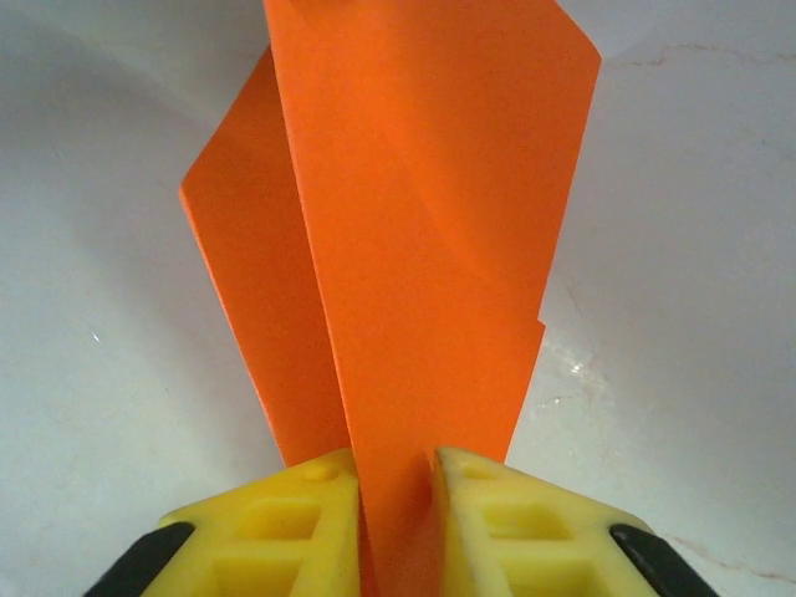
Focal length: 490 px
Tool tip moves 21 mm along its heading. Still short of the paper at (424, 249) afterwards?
yes

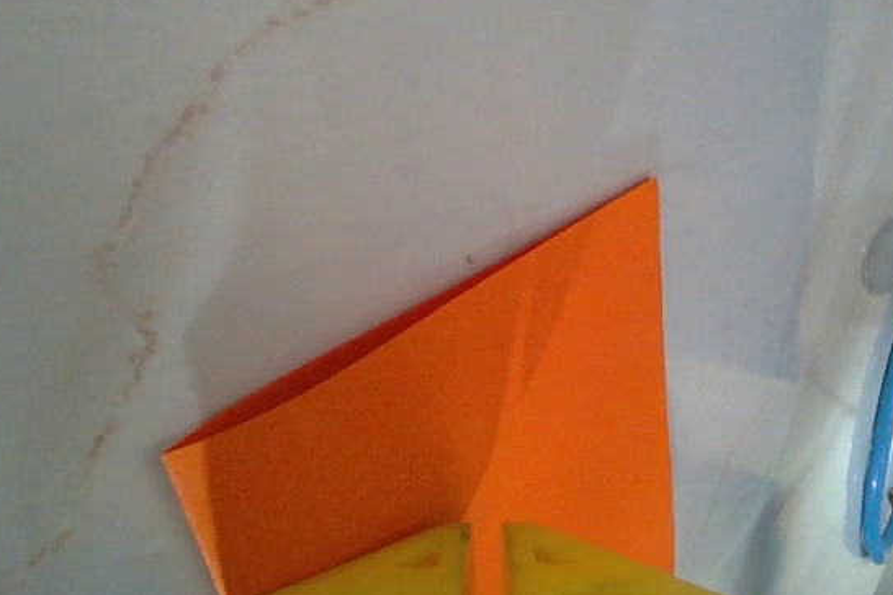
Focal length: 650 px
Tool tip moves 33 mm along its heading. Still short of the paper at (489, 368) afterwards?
no

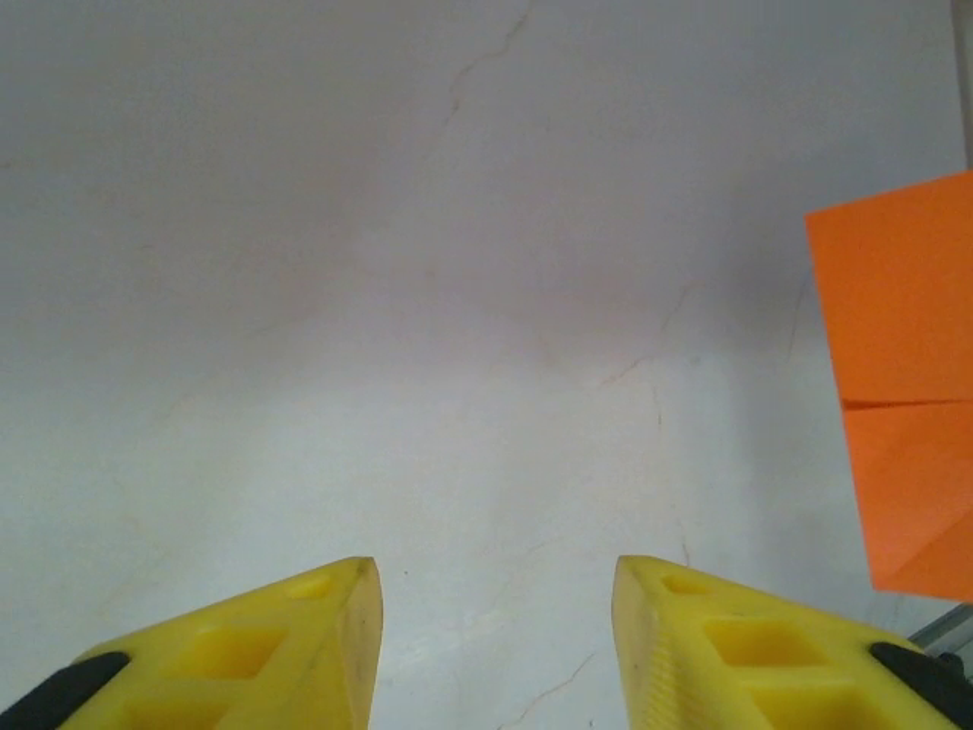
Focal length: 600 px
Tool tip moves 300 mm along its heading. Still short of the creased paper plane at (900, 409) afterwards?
no

